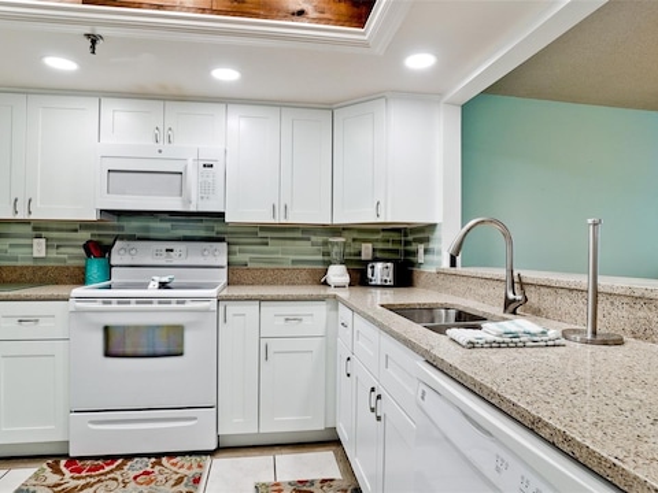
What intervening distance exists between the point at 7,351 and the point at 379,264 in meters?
2.11

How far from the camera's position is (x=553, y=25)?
162cm

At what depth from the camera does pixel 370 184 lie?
261 centimetres

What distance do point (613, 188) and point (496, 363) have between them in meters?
2.97

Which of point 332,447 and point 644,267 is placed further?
point 644,267

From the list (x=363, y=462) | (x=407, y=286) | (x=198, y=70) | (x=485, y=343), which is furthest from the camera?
(x=407, y=286)

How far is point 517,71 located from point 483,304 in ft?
4.98

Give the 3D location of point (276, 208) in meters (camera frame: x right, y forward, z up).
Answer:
(-0.33, 2.74, 0.24)

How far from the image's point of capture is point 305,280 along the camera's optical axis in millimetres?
2998

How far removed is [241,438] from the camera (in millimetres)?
2426

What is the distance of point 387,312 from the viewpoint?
172 centimetres

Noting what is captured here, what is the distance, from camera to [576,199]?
122 inches

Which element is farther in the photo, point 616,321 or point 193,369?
point 193,369

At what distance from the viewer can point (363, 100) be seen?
264cm

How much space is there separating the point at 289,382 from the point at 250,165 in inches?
53.0

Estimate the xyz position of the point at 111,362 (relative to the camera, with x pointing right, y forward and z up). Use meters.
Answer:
(-1.12, 2.26, -0.60)

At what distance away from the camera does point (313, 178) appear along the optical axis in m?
2.77

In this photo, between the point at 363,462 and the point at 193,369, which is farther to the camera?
the point at 193,369

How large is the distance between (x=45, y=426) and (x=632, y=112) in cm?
442

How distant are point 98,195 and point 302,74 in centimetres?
137

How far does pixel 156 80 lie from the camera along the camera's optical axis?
7.86 feet

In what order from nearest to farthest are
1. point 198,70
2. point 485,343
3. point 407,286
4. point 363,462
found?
point 485,343 → point 363,462 → point 198,70 → point 407,286

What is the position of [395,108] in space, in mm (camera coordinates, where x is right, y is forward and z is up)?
(399, 2545, 820)
